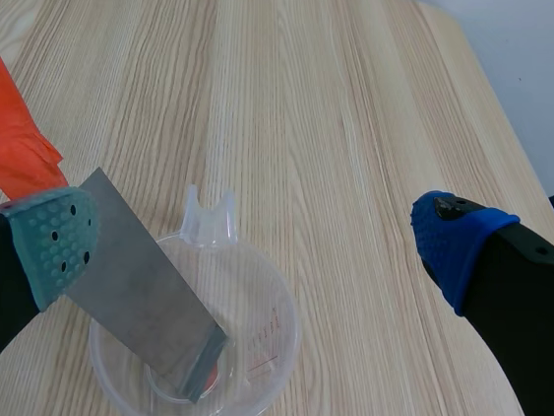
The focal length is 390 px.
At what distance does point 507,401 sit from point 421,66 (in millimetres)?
407

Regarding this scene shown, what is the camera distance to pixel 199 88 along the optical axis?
1.229 feet

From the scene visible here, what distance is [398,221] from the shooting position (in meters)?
0.36

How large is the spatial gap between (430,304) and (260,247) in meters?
0.15

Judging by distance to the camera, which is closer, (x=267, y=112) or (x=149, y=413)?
(x=149, y=413)

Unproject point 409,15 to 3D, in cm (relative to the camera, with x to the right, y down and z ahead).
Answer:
(20.6, -29.9, 57.8)

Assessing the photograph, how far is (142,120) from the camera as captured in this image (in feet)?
1.10

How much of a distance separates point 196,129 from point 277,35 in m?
0.19

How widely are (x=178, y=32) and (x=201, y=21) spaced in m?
0.04

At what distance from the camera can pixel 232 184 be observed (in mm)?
327

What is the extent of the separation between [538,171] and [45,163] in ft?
2.64

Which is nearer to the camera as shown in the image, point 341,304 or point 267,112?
point 341,304

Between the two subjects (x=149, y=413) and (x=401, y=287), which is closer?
(x=149, y=413)

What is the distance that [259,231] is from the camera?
311 millimetres

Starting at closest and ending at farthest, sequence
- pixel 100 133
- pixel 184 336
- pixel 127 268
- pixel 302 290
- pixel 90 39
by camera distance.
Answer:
1. pixel 127 268
2. pixel 184 336
3. pixel 302 290
4. pixel 100 133
5. pixel 90 39

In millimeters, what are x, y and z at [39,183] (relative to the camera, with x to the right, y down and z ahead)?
(-80, -8, 131)

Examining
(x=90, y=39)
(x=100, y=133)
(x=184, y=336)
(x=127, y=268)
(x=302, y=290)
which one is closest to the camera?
(x=127, y=268)

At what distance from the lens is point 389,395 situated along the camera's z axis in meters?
0.27

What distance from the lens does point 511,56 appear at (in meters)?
0.61

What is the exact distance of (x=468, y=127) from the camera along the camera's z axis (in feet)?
1.53

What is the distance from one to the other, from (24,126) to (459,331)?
32.3 cm

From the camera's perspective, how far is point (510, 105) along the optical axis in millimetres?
654

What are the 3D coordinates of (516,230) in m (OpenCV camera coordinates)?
(0.051, 0.005, 0.080)
